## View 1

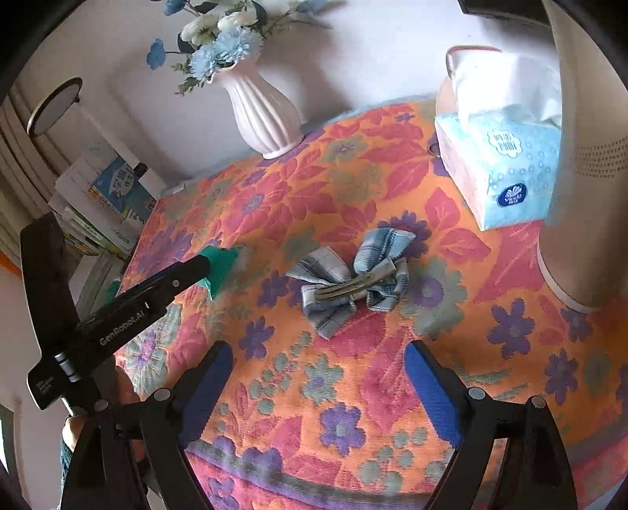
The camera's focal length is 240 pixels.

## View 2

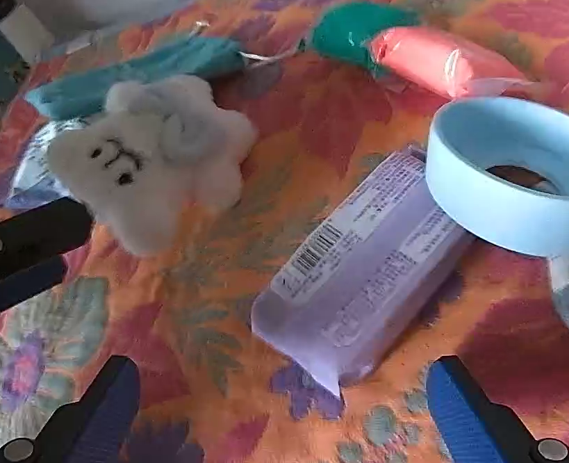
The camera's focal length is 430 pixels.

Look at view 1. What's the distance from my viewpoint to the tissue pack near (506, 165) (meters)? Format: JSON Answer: {"value_m": 0.090}
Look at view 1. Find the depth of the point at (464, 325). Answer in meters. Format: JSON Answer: {"value_m": 0.115}
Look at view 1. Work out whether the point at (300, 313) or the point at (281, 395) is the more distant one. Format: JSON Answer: {"value": "point at (300, 313)"}
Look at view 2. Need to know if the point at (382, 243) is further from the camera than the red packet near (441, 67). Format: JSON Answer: {"value": false}
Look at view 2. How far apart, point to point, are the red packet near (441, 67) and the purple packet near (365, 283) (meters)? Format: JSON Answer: {"value_m": 0.095}
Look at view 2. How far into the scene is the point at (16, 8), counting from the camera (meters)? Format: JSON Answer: {"value_m": 0.421}
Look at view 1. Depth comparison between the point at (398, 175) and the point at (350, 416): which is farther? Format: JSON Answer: {"value": "point at (398, 175)"}
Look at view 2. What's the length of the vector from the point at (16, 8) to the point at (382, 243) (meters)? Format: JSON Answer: {"value_m": 0.558}
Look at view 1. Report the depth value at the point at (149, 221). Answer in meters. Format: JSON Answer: {"value_m": 0.470}
